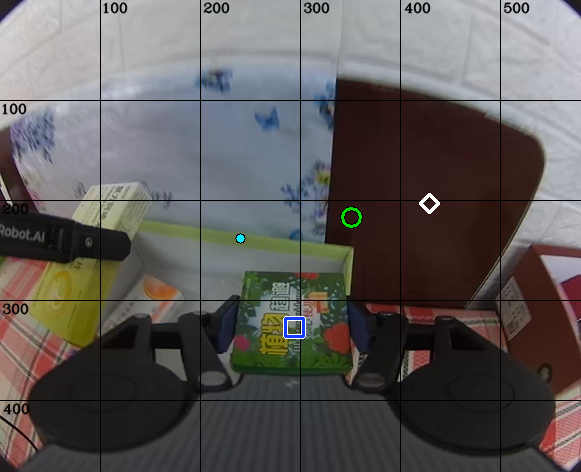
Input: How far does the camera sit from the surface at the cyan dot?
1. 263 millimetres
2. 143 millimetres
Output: 1. 263 millimetres
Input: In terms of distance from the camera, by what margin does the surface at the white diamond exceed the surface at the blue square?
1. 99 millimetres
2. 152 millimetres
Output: 1. 99 millimetres
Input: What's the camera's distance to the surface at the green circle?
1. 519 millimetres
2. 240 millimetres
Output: 2. 240 millimetres
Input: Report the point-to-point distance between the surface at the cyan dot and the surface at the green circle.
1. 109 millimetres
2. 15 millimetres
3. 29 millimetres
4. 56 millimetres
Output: 1. 109 millimetres
